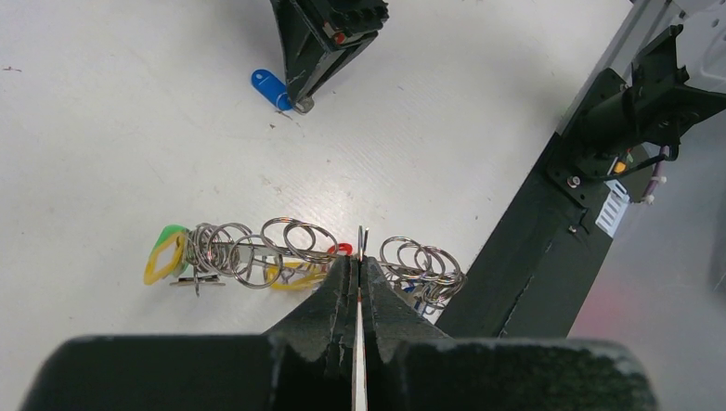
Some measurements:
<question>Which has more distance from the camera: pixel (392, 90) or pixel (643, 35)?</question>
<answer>pixel (643, 35)</answer>
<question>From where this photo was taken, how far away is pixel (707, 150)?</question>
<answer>about 549 mm</answer>
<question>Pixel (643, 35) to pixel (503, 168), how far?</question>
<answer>about 323 mm</answer>
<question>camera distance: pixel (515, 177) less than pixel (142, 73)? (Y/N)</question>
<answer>N</answer>
